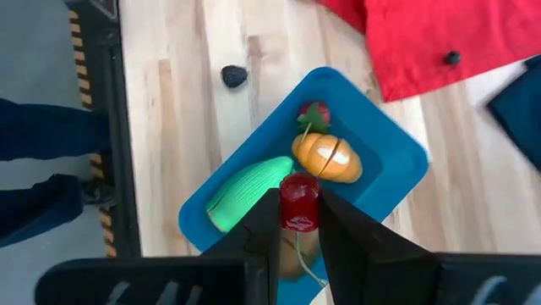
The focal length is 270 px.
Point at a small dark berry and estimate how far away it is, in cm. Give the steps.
Pixel: (233, 72)
Edge pixels: (221, 76), (247, 76)
Apparent size = 247 - 221 = 26 px
Physical size ≈ 2.6 cm
Depth = focal length * physical size / apparent size = 270 * 2.6 / 26 = 27.0 cm
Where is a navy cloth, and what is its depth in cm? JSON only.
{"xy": [516, 105], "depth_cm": 28.6}
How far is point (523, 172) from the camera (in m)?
0.284
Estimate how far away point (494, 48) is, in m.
0.293
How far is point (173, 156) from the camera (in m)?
0.291
